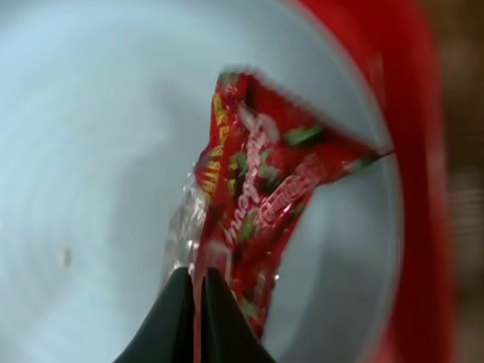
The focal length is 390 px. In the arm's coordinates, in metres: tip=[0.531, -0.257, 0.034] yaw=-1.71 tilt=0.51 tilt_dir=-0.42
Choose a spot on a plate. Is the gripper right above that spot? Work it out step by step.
Plate: at (17, 140)
Spot straight below the gripper: (182, 254)
Gap right in the image ≈ -0.056 m
Gap up in the image ≈ 0.039 m
Image right, in the arm's axes = (cos(yaw), sin(yaw)) = (cos(-1.71), sin(-1.71)) = (-0.139, -0.990)
Image up, in the arm's axes = (-sin(yaw), cos(yaw)) = (0.990, -0.139)
Move = gap right × image right + gap up × image up = -0.056 × (-0.139, -0.990) + 0.039 × (0.990, -0.139) = (0.046, 0.050) m
New position = tip + move = (0.531, -0.257) + (0.046, 0.050) = (0.577, -0.207) m
Distance to move = √(0.046² + 0.050²) = 0.068 m
Lined up (within 0.02 m)? 0.068 ≥ 0.02, so no
